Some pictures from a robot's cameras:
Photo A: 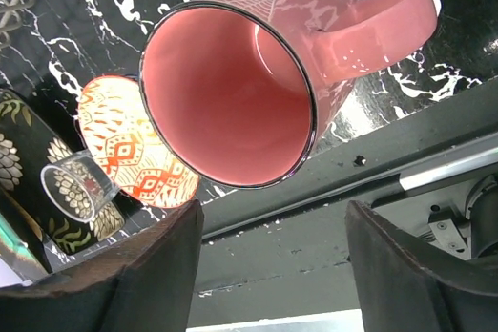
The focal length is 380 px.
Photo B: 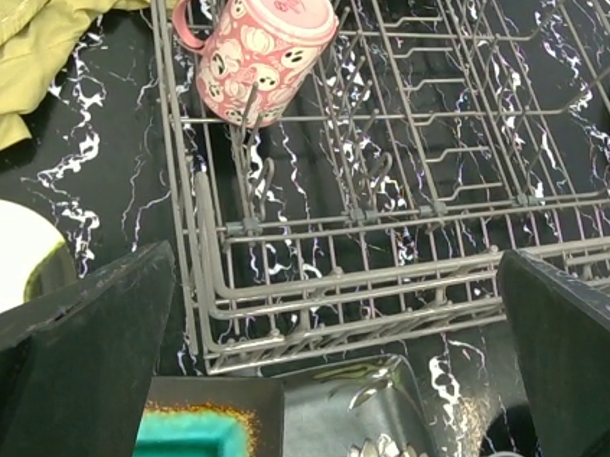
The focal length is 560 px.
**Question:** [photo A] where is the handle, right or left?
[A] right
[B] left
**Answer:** [A]

